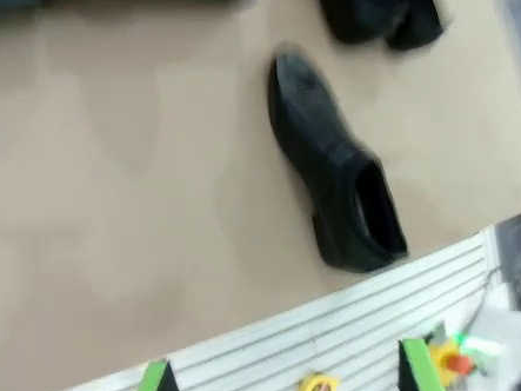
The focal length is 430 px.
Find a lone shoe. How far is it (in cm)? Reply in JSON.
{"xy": [338, 178], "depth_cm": 41.7}
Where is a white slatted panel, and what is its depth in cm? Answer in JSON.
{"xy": [292, 355], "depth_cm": 64.2}
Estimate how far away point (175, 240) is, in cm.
41.7
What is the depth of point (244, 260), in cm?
45.3
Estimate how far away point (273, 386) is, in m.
0.625
